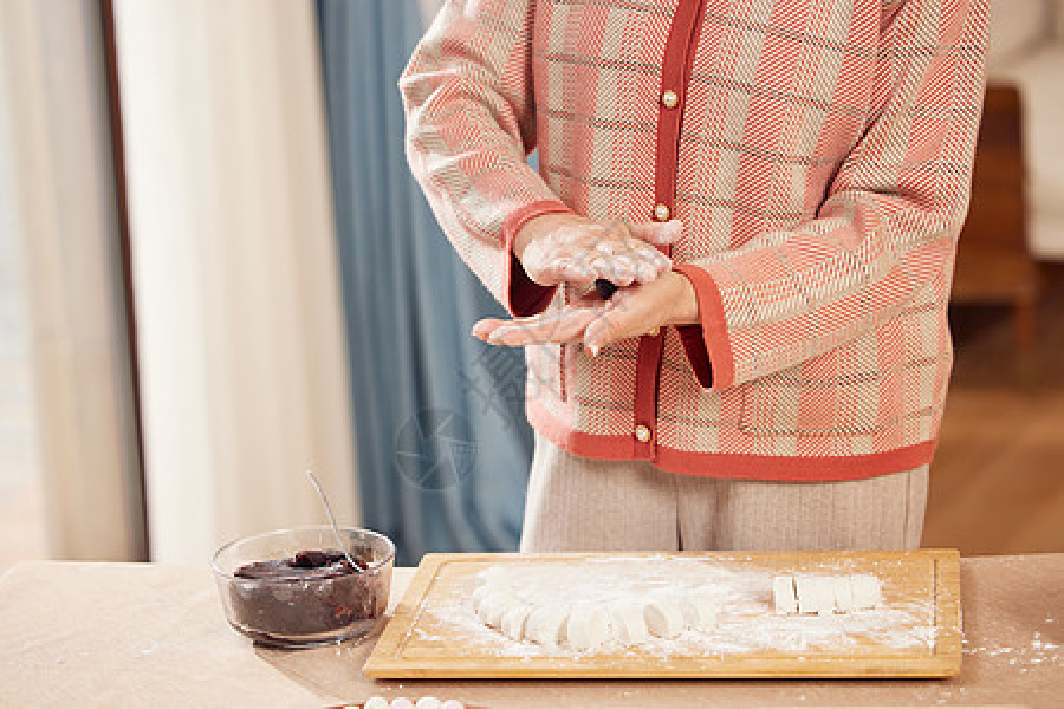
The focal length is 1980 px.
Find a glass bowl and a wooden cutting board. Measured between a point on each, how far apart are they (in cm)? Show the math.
Glass bowl: pixel (306, 584), depth ≈ 162.7 cm
Wooden cutting board: pixel (689, 655), depth ≈ 158.6 cm
Gap in the image plane ≈ 31.5 cm
Depth gap = 162.7 - 158.6 = 4.1 cm
Total distance = √(gap in the image plane² + depth gap²) = √(31.5² + 4.1²) = 31.8 cm
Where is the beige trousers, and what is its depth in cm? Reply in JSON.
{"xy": [710, 511], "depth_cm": 191.3}
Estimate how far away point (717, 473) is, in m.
1.87
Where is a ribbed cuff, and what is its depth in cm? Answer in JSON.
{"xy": [708, 332], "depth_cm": 174.0}
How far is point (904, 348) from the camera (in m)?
1.88
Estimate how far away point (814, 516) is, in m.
1.88
